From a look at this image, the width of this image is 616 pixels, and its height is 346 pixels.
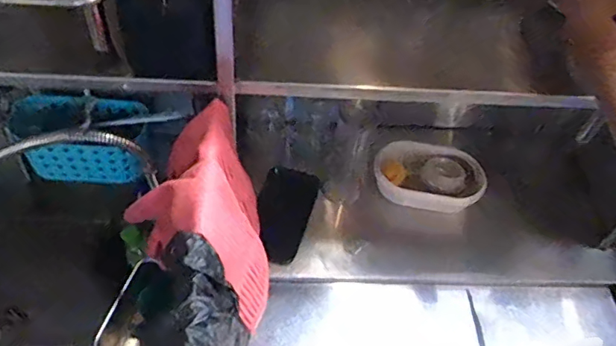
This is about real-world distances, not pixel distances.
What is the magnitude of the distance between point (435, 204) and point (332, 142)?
19.4 centimetres

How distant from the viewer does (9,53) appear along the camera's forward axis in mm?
673

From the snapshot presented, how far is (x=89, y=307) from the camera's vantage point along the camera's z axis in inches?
44.96

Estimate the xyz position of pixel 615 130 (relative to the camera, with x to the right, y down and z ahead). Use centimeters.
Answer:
(27.3, -3.8, 45.9)

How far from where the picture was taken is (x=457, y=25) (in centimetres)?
68.5

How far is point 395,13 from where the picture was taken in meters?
0.688

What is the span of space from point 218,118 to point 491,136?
1.789 ft

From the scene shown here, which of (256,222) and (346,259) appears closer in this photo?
(256,222)

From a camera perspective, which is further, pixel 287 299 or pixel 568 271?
pixel 568 271

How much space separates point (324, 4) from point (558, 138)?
1.393 ft

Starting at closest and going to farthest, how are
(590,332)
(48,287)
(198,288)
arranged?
(198,288), (590,332), (48,287)

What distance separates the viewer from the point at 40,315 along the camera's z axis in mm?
1114

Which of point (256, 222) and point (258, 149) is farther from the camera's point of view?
point (258, 149)

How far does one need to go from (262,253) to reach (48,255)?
2.379 ft

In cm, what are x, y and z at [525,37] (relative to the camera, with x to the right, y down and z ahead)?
(27.8, -17.3, 66.1)

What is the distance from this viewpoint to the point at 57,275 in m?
1.126

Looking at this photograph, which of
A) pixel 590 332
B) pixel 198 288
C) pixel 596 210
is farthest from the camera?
pixel 596 210

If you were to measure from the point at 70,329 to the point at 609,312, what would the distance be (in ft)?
3.414

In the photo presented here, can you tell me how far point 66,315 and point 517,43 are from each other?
1040 mm

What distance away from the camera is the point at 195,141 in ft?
1.737

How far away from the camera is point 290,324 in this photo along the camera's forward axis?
28.36 inches

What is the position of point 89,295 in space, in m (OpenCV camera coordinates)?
(-0.483, 0.271, 1.143)

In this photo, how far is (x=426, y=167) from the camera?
0.855m
